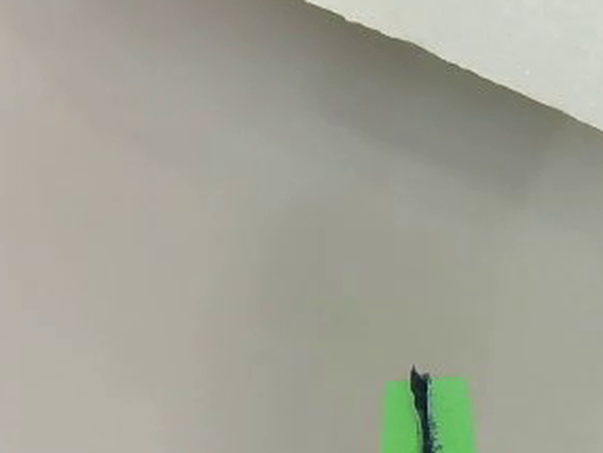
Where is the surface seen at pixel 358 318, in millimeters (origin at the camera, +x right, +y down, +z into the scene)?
(32, 52, 431)

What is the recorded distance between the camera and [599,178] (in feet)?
1.301

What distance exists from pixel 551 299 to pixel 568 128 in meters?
0.097

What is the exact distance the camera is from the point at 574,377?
42.4cm

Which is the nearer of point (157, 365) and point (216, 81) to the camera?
point (216, 81)

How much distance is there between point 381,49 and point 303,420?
22.0cm

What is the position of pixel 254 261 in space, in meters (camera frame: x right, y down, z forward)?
(-0.026, 0.020, 0.431)

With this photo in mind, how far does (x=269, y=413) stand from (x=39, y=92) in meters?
0.233

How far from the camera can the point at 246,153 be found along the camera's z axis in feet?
1.369

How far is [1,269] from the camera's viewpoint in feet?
1.488

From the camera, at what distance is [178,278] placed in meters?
0.439

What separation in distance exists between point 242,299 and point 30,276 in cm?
13.4

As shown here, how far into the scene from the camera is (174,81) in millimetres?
413

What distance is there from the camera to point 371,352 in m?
0.435

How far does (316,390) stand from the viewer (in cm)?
44.4

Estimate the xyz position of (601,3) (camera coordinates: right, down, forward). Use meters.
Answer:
(0.114, -0.085, 0.268)

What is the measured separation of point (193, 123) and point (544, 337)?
232 mm

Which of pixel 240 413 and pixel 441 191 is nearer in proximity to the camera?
pixel 441 191

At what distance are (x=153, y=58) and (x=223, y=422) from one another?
0.219m

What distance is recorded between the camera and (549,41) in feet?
0.894
